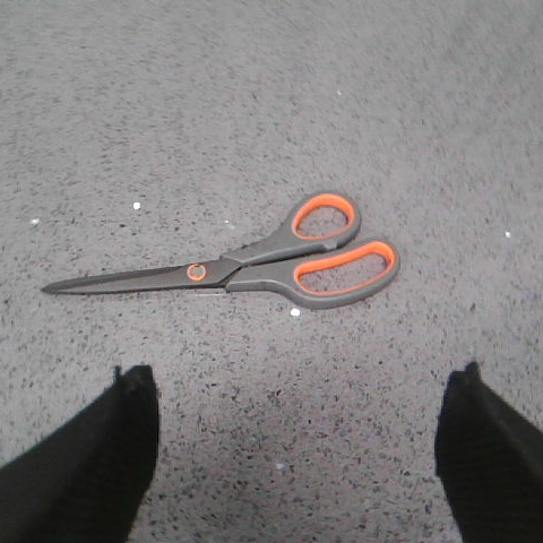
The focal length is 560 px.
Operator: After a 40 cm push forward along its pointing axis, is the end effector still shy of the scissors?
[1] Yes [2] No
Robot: [2] No
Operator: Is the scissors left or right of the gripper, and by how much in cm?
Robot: 1.9 cm to the left
